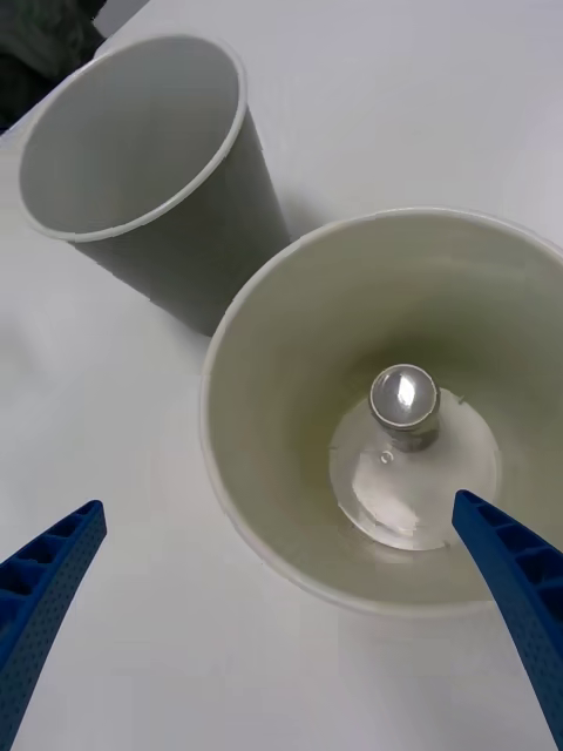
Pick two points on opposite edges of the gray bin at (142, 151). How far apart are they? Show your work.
Real span: about 19.1 cm
Opposite edges: (106, 268), (238, 63)
Span in the image = sqrt((238 - 106)^2 + (268 - 63)^2) = 244 px
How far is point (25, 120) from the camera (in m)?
0.815
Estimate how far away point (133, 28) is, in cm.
80.2
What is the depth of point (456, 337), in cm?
33.8
